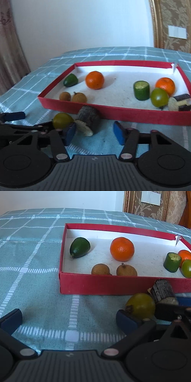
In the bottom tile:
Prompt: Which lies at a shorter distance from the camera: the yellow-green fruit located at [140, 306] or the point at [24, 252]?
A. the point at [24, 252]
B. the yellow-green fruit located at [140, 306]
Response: B. the yellow-green fruit located at [140, 306]

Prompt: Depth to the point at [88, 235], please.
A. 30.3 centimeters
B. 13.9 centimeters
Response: A. 30.3 centimeters

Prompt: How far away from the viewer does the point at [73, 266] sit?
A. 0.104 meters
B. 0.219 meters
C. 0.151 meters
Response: B. 0.219 meters

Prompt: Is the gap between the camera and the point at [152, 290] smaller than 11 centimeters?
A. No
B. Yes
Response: A. No

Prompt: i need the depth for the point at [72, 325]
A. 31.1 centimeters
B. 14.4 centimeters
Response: B. 14.4 centimeters

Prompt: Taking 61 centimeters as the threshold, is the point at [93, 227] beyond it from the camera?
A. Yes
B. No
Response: B. No

